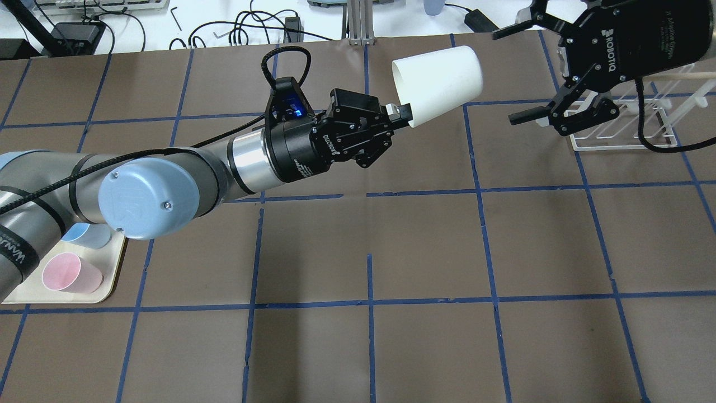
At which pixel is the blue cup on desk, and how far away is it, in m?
(432, 7), 1.180 m
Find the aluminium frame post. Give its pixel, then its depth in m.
(361, 12), 0.971 m
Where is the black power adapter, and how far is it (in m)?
(479, 22), 1.152 m
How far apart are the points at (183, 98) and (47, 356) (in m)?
0.653
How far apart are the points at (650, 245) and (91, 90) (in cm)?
140.7
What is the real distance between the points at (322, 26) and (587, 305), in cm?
103.9
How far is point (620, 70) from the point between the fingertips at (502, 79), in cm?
11.0
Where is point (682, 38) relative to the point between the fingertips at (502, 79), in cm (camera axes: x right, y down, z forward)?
13.1, -1.3, -7.7
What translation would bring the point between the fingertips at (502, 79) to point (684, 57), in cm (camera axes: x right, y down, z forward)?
14.4, 0.0, -6.5
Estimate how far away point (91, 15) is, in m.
1.273
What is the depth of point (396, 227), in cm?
84.6
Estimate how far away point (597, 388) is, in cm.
70.4
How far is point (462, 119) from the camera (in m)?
0.952
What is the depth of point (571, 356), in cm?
72.5
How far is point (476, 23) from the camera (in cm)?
115.4
